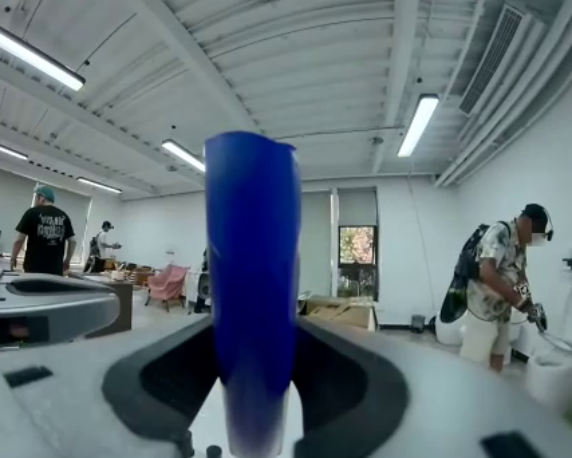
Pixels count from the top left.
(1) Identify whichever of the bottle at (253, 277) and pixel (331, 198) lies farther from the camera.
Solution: Ranking the bottle at (253, 277) and pixel (331, 198) by depth, the farther comes out as pixel (331, 198).
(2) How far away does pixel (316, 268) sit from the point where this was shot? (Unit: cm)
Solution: The depth of pixel (316, 268) is 377 cm.
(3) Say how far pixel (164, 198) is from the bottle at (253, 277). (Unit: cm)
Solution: The actual distance between pixel (164, 198) and the bottle at (253, 277) is close to 552 cm.
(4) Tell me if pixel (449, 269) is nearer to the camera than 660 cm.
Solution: Yes
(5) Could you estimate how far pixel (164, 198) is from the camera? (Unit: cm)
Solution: The estimated depth of pixel (164, 198) from the camera is 457 cm.
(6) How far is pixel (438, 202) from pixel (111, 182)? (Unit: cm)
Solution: Between pixel (438, 202) and pixel (111, 182), the distance is 703 cm.
